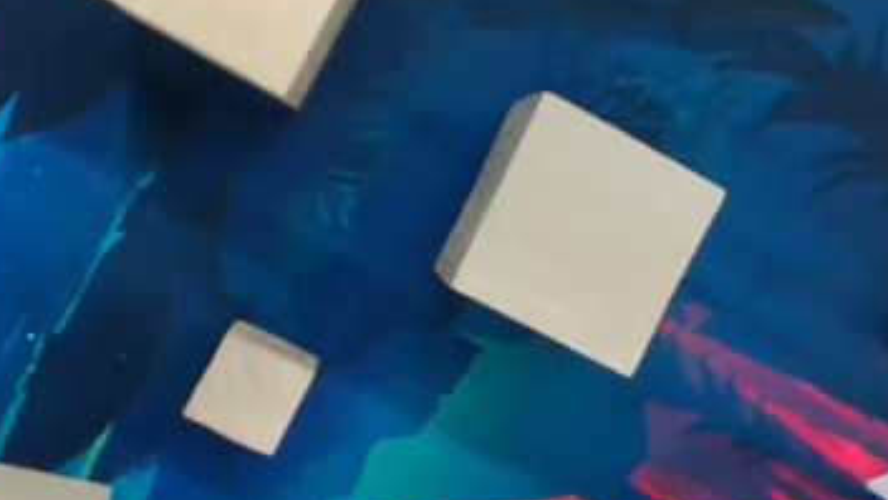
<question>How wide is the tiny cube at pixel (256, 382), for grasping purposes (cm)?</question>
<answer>Maybe 2.9 centimetres.</answer>
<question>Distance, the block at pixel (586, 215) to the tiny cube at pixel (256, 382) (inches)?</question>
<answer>About 4.4 inches apart.</answer>
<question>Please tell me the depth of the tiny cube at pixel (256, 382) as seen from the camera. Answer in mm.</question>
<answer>344 millimetres from the camera.</answer>
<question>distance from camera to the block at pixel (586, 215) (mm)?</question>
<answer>315 millimetres.</answer>
